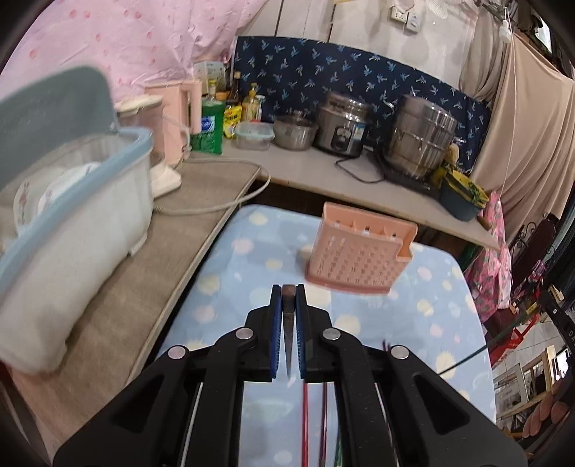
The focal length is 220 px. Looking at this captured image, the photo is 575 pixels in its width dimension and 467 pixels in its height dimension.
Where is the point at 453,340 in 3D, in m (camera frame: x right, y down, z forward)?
(0.364, 0.237, 0.342)

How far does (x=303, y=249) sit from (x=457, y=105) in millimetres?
1204

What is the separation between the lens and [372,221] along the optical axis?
1.287ft

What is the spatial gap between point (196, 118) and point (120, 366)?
23.01 inches

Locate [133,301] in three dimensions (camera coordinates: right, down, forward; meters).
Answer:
(-0.229, 0.101, 0.256)

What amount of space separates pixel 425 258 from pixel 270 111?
107.2 centimetres

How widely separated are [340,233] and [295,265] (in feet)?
0.484

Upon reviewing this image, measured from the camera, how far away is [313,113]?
3.478ft

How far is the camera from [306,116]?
1.081 m

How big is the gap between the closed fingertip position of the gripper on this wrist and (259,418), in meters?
0.244

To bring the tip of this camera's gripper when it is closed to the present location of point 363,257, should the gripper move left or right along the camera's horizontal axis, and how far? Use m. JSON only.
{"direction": "right", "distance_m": 0.130}

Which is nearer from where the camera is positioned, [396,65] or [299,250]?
[299,250]

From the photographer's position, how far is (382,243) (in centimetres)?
34.1

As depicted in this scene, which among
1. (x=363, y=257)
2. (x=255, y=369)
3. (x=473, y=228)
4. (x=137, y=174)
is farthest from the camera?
(x=473, y=228)

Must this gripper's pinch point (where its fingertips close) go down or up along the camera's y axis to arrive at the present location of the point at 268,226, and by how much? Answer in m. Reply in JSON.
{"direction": "up", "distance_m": 0.052}

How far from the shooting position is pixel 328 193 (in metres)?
0.658

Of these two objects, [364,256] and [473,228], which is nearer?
[364,256]

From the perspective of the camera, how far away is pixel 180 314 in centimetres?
32.6

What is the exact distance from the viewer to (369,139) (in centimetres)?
109.7

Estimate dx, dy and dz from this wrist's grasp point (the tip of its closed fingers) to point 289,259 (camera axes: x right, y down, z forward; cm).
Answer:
(0.2, 2.1, 33.5)

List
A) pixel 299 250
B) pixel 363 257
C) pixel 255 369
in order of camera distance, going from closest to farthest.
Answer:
1. pixel 255 369
2. pixel 363 257
3. pixel 299 250

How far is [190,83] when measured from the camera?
0.436m

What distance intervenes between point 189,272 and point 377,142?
115.9 cm

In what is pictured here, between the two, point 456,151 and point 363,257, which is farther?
point 456,151

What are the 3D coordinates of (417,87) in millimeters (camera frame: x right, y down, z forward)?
(665, -751, 811)

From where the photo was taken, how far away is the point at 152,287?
0.283m

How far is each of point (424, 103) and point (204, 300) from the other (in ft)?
3.037
